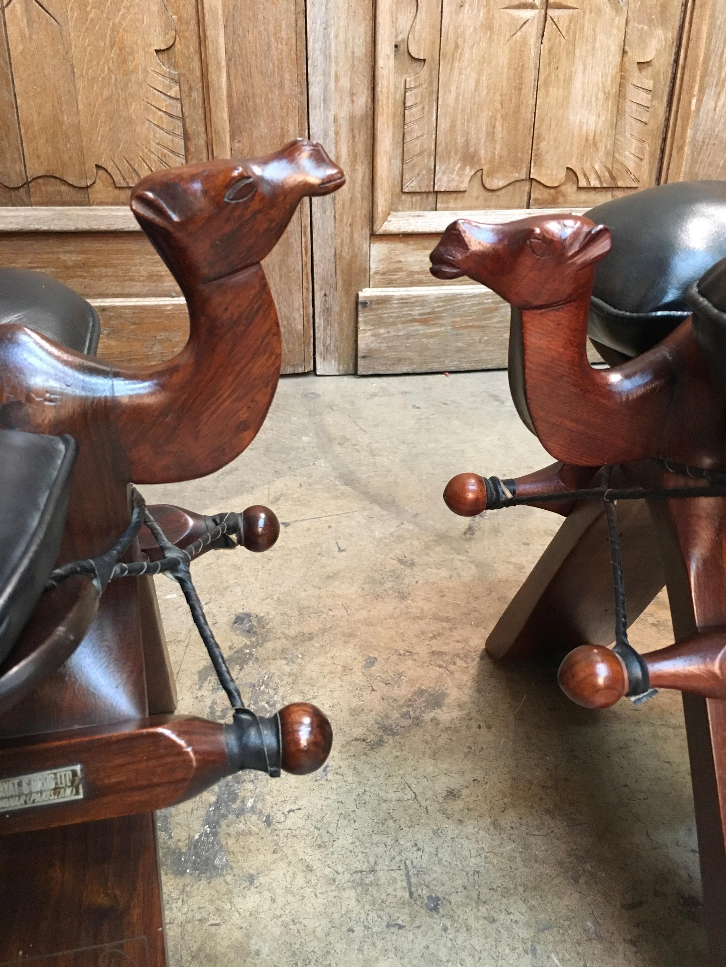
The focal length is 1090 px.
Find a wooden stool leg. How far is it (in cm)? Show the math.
Pixel: (581, 585)
Opposite edges: (496, 658), (650, 519)
Apparent size = sqrt((650 - 496)^2 + (658 - 519)^2) = 207 px
Physical size: about 24.4 cm
Depth = focal length * physical size / apparent size = 1090 * 24.4 / 207 = 128.5 cm
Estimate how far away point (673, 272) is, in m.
0.98
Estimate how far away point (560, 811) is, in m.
1.17
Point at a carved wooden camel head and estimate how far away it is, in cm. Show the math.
Pixel: (229, 208)
Opposite edges: (150, 239), (336, 165)
Apparent size = sqrt((336 - 150)^2 + (239 - 165)^2) = 200 px
Physical size: about 15.3 cm
Depth = focal length * physical size / apparent size = 1090 * 15.3 / 200 = 83.4 cm
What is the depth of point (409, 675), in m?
1.35
